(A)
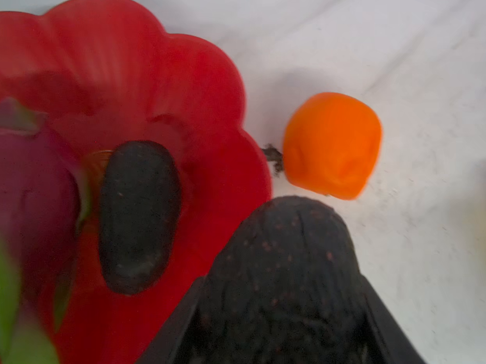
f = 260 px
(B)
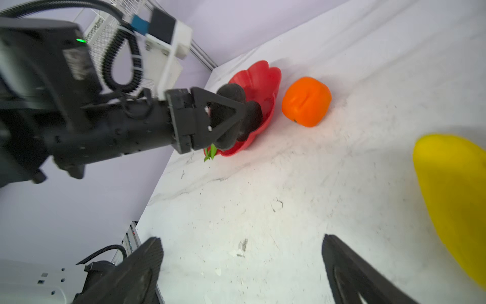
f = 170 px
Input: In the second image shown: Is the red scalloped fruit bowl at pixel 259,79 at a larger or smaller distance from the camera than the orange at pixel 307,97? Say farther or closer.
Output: farther
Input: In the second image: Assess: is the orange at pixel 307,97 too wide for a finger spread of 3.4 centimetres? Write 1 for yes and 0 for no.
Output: 1
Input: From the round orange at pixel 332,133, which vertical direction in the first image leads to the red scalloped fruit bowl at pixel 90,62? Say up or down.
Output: up
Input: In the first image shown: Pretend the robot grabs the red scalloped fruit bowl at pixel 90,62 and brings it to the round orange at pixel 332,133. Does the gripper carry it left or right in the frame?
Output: right
